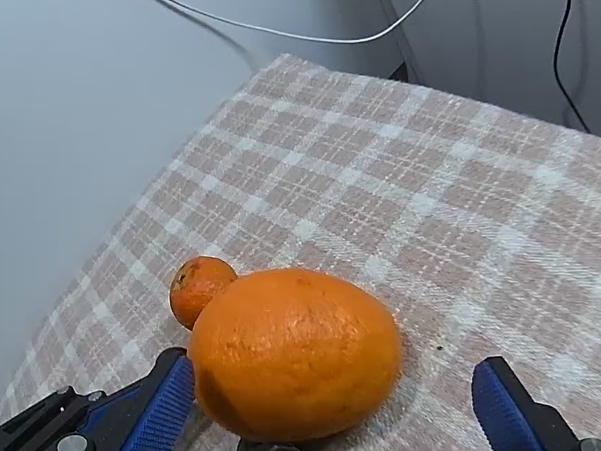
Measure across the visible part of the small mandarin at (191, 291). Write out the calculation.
True span ≈ 3.6 cm
Edges: (172, 313), (221, 259)
Apparent span = √((221 - 172)² + (313 - 259)²) = 73 px
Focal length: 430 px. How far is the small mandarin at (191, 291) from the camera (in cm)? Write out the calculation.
Depth = focal length · true span / apparent span = 430 · 3.6 / 73 = 21.2 cm
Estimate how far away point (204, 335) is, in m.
0.128
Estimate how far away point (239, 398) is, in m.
0.120
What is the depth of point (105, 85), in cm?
27.2
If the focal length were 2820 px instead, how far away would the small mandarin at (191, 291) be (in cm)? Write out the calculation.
Depth = focal length · true span / apparent span = 2820 · 3.6 / 73 = 139.1 cm
